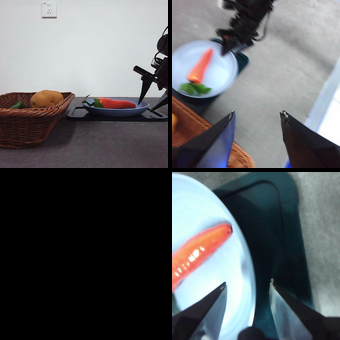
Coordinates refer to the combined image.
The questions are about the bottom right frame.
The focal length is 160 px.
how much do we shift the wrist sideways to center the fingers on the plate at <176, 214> Around 7.7 centimetres left.
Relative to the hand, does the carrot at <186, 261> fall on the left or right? Left, no doubt.
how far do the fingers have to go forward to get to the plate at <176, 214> About 6.9 centimetres along the axis.
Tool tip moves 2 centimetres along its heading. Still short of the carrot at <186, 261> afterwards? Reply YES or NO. YES
